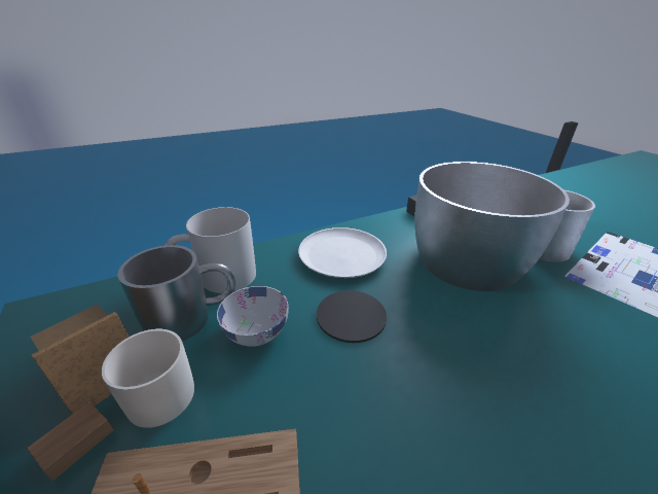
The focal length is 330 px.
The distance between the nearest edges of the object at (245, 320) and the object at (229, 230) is 1.7 inches.
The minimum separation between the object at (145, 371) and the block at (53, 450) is 0.5 inches.
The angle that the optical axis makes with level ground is 33°.
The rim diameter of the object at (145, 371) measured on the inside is 2.4 inches.
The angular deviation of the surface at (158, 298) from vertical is 1°.
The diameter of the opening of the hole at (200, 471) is 0.7 inches.
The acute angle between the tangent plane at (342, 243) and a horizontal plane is 0°.
